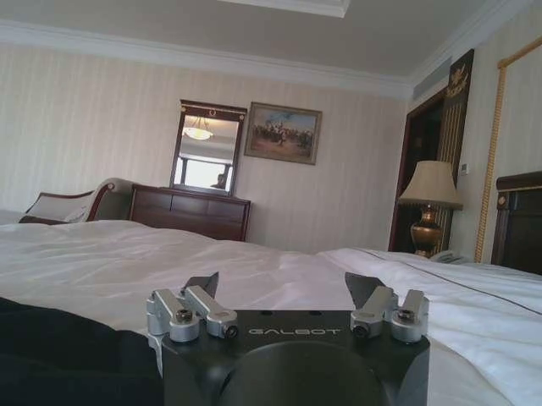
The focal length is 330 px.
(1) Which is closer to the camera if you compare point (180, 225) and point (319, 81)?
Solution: point (180, 225)
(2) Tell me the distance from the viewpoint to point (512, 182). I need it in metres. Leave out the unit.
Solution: 1.83
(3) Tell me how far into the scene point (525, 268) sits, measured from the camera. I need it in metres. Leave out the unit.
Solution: 1.71
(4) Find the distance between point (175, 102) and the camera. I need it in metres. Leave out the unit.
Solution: 3.74
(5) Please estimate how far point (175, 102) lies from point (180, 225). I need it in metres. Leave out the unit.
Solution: 1.47
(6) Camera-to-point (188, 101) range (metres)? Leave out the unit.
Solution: 3.64
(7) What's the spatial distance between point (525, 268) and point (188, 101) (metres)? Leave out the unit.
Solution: 3.29
